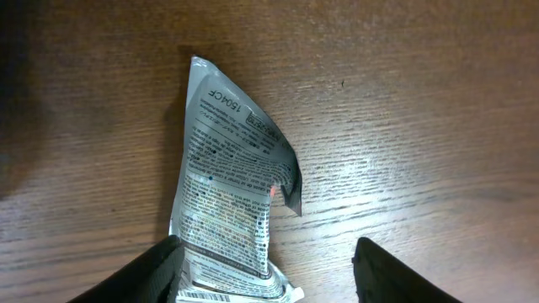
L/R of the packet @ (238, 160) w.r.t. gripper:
left
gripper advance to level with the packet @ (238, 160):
3 centimetres
